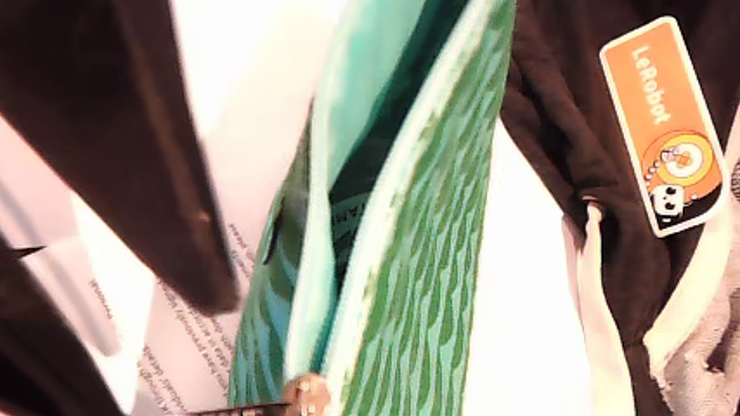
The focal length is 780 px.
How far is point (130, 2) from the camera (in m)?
0.126
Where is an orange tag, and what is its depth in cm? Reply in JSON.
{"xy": [669, 134], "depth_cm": 36.0}
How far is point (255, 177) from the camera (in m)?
0.289
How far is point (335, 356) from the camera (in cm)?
12.8
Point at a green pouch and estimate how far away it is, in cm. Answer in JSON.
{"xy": [361, 292], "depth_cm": 13.4}
